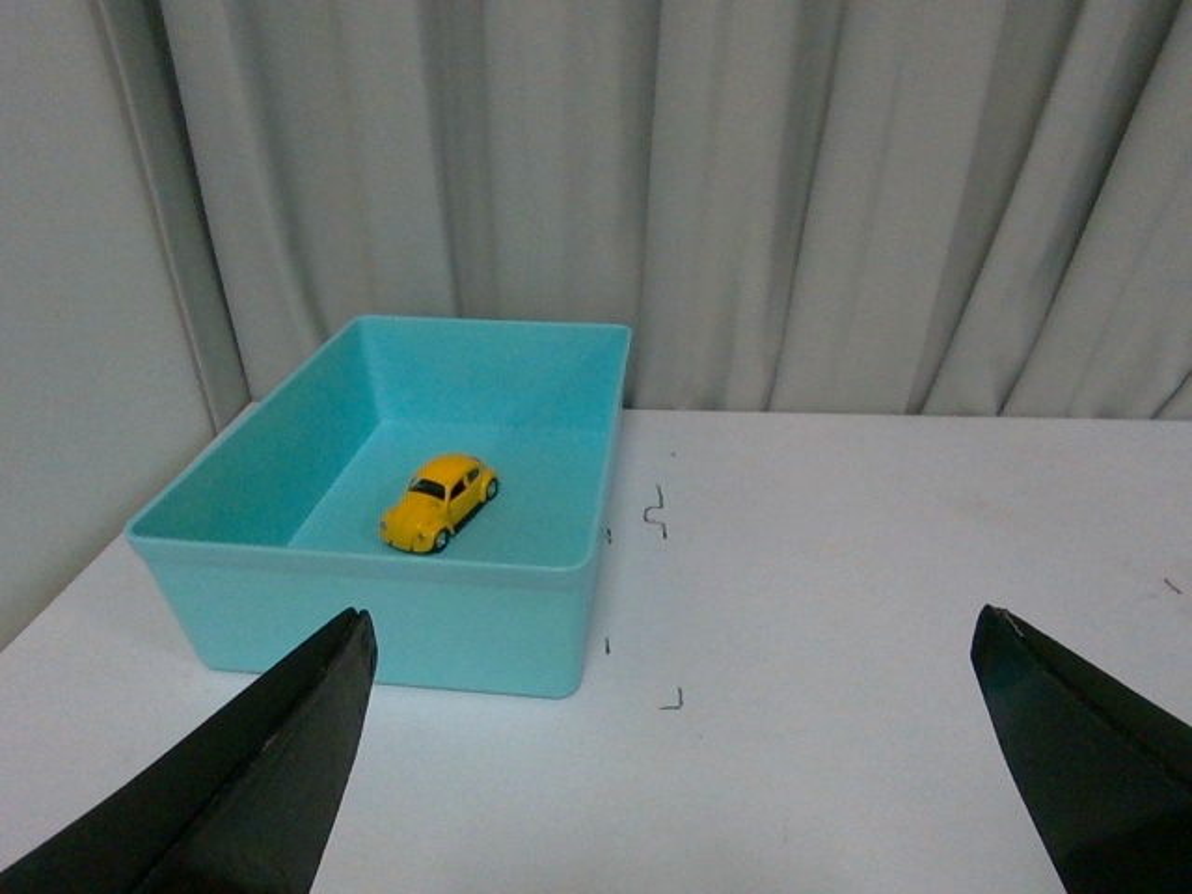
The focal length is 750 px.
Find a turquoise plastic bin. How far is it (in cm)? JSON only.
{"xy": [349, 419], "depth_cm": 59.7}
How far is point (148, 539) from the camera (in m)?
0.362
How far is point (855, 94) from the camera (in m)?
0.517
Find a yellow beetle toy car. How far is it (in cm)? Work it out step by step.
Position in the image: (453, 485)
Endpoints: (394, 545), (478, 461)
Size in pixels = sqrt((478 - 394)^2 + (545 - 461)^2) = 119 px
Actual size ≈ 8.2 cm
Distance = focal length * actual size / size in pixels = 750 * 8.2 / 119 = 51.7 cm
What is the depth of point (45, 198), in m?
0.465
